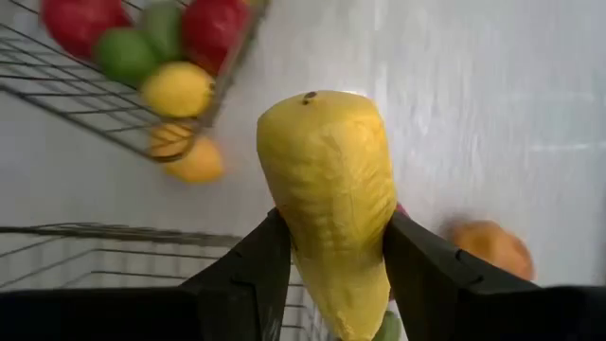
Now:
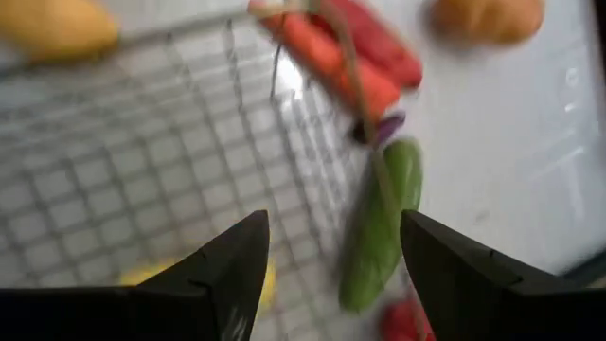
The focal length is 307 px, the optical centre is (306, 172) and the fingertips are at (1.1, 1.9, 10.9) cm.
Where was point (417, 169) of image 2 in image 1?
[395, 336]
